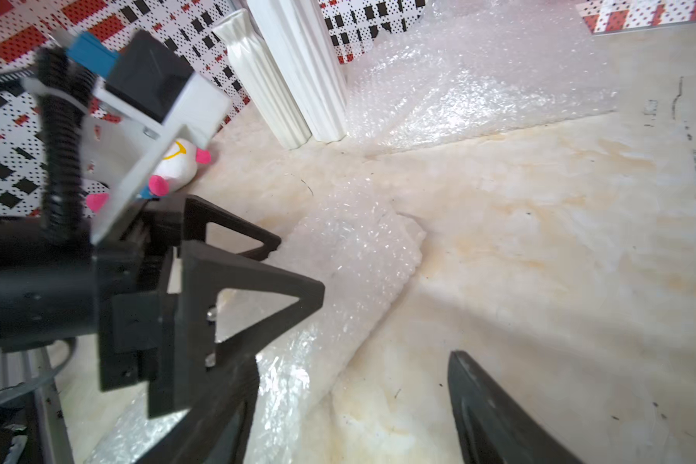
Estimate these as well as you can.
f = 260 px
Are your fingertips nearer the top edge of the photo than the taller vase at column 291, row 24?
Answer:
No.
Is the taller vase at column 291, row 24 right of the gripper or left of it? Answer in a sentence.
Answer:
To bring the tool in line with the taller vase at column 291, row 24, nudge it left.
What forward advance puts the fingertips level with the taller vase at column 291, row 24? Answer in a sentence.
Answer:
The taller vase at column 291, row 24 lies ahead of the gripper tips, along the gripper axis, by 315 millimetres.
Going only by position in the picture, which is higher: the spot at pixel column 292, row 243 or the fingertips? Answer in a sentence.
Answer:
The spot at pixel column 292, row 243 is higher in the picture.
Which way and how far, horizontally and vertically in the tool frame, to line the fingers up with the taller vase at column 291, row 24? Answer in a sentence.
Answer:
In the gripper frame, pointing the fingers straight at the taller vase at column 291, row 24 calls for a shift of 73 millimetres to the left and 152 millimetres up.
